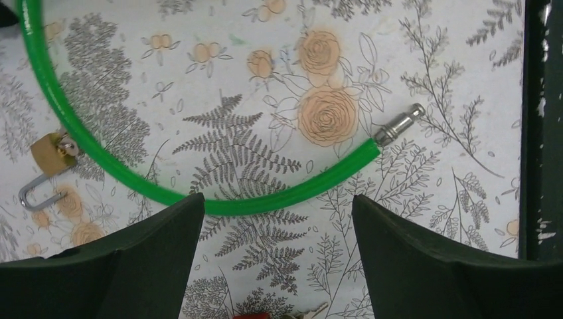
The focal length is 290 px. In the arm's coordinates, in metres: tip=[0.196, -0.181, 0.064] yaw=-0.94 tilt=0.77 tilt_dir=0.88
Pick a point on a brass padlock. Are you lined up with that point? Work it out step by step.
Brass padlock: at (55, 149)
Going straight down, the gripper lands at: (297, 178)
Gap right in the image ≈ -0.197 m
Gap up in the image ≈ 0.018 m
Image right, in the arm's axes = (cos(yaw), sin(yaw)) = (cos(-0.94), sin(-0.94)) = (0.590, -0.808)
Image up, in the arm's axes = (-sin(yaw), cos(yaw)) = (0.808, 0.590)
Move = gap right × image right + gap up × image up = -0.197 × (0.590, -0.808) + 0.018 × (0.808, 0.590) = (-0.102, 0.170) m
New position = tip + move = (0.196, -0.181) + (-0.102, 0.170) = (0.094, -0.011) m
Distance to move = √((-0.102)² + 0.170²) = 0.198 m
Lined up (within 0.02 m)? 0.198 ≥ 0.02, so no
